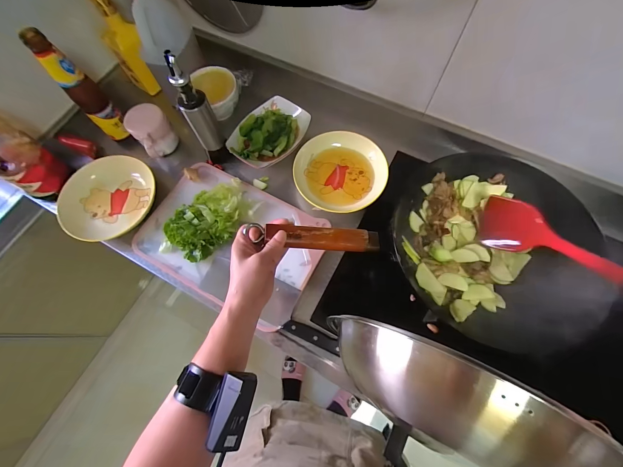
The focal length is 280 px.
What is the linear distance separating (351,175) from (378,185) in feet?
0.224

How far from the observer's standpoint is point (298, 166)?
0.606m

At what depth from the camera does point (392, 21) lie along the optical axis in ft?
1.657

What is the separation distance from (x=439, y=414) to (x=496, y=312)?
0.243 metres

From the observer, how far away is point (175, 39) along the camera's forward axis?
23.17 inches

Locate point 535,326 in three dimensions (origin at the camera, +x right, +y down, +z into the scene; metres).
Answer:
(0.299, 0.123, 0.367)

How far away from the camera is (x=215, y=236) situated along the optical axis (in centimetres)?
56.0

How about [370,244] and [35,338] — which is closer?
[370,244]

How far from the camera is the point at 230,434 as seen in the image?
0.876ft

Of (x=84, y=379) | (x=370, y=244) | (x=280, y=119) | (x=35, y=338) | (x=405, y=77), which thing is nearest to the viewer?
(x=370, y=244)

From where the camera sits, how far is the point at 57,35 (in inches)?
21.83

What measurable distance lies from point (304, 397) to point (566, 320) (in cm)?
101.0

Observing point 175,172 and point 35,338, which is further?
point 35,338

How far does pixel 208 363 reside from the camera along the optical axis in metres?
0.301

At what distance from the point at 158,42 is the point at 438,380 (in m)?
0.758

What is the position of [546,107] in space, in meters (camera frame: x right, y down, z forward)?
(0.452, -0.243, 0.531)

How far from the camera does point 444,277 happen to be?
1.465 feet

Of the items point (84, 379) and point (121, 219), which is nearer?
point (121, 219)

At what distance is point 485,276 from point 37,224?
3.688 ft

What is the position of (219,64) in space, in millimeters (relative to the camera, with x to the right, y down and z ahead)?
(-236, -434, 705)

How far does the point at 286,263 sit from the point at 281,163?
0.770ft

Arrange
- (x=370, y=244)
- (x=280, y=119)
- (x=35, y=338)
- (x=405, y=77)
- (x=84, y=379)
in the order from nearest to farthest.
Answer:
(x=370, y=244) < (x=405, y=77) < (x=280, y=119) < (x=35, y=338) < (x=84, y=379)

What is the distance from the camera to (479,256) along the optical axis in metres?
0.471
